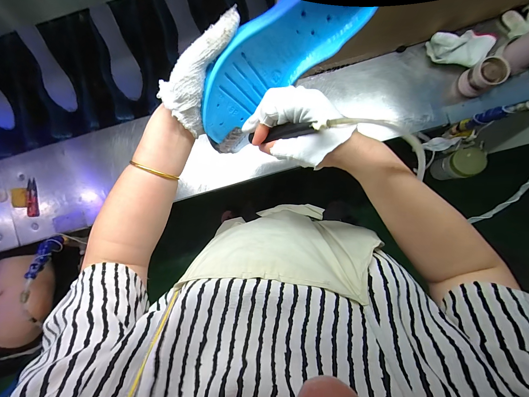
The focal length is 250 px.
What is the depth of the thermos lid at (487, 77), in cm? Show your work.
Opposite edges: (457, 89), (508, 63)
Physical size ≈ 13.5 cm
Size in pixels = sqrt((508 - 457)^2 + (89 - 63)^2) = 57 px
Distance from the camera = focal length * physical size / size in pixels = 250 * 13.5 / 57 = 59.2 cm
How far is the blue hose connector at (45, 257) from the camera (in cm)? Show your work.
Opposite edges: (61, 235), (24, 276)
Physical size ≈ 12.9 cm
Size in pixels = sqrt((61 - 24)^2 + (276 - 235)^2) = 55 px
Distance from the camera = focal length * physical size / size in pixels = 250 * 12.9 / 55 = 58.6 cm
